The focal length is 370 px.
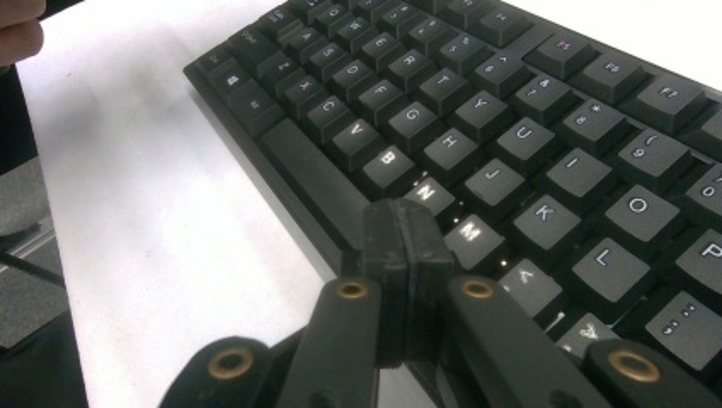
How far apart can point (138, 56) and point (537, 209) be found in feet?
0.81

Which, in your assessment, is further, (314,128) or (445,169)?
(314,128)

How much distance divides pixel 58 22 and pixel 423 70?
0.984 feet

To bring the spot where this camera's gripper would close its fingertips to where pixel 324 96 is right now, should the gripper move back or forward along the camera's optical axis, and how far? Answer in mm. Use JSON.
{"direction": "forward", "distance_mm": 41}

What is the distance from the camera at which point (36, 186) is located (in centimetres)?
116.3

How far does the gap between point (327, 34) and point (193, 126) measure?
81 millimetres

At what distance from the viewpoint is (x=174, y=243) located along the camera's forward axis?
151 mm

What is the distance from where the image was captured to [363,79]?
149 mm

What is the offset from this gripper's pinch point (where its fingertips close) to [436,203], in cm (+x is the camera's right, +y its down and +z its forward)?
(1.5, -0.7, 0.1)

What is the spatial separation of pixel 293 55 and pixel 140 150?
0.09 meters

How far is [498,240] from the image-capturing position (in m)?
0.10

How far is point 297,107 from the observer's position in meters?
0.15

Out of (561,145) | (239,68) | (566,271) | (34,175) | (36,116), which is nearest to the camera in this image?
(566,271)

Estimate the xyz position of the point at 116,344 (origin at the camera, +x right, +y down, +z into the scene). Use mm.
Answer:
(-88, 51, 133)

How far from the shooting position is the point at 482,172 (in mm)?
115

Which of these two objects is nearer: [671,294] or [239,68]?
[671,294]

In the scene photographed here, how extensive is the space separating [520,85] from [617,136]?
3.7cm

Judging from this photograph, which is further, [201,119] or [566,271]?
[201,119]

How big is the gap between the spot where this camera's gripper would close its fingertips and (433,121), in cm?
4.3

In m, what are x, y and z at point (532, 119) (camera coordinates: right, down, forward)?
(0.058, -0.029, 0.125)

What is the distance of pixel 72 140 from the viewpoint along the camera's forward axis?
0.20 m

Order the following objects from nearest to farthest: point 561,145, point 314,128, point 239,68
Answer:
point 561,145, point 314,128, point 239,68

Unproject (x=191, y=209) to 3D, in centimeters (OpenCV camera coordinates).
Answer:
(-7.3, 0.3, 15.9)

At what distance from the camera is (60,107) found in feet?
0.72

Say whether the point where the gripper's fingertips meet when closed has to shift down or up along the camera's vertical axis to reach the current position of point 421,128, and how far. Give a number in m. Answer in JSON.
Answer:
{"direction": "up", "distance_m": 0.033}

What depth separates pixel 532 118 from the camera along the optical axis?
0.12 metres

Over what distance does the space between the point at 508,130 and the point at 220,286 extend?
11.6cm
